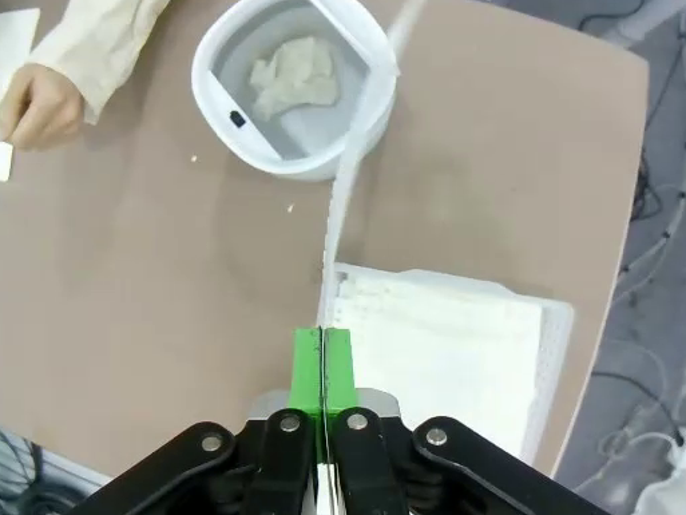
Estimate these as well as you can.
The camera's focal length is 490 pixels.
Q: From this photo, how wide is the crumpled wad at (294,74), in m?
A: 0.079 m
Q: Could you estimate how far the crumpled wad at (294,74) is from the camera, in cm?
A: 40.7 cm
